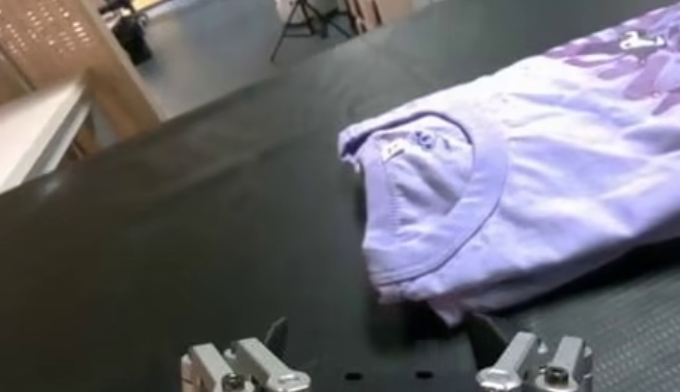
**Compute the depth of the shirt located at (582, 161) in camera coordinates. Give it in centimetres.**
22.9 cm

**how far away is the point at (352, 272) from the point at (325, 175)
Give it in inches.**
4.3 in

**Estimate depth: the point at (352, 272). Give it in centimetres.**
28.0 cm

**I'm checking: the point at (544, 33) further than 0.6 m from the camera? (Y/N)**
N

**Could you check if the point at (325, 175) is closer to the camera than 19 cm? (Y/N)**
N

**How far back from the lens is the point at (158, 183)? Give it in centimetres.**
46.3 cm

